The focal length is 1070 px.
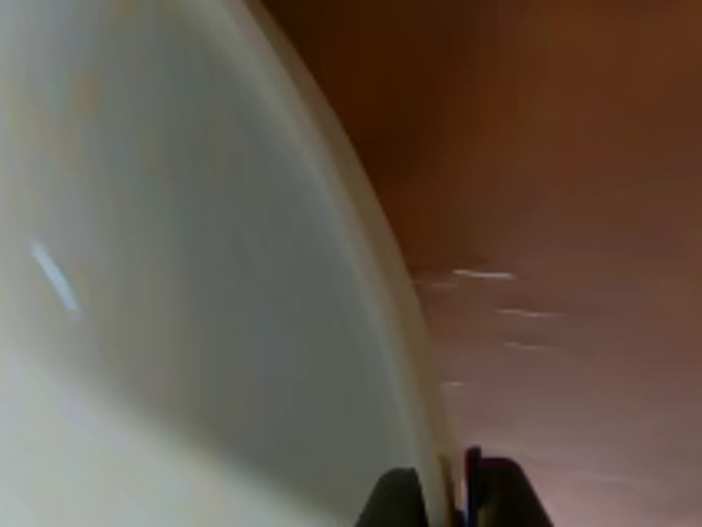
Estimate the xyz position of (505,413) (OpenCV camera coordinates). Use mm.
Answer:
(27, 26, 187)

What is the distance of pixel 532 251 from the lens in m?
0.181

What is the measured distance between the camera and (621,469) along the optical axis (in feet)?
0.605

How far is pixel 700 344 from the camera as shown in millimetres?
177

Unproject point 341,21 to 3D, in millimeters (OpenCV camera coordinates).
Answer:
(-1, -42, 181)

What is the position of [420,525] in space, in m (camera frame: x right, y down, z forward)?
(0.005, 0.020, 0.083)

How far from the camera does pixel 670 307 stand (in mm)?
177

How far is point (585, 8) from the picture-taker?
0.171m

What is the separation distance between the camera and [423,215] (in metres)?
0.184

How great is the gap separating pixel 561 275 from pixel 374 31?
5.2 centimetres

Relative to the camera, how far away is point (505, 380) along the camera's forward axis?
186 mm

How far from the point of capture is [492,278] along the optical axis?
183 millimetres

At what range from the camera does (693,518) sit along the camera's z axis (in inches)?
7.21
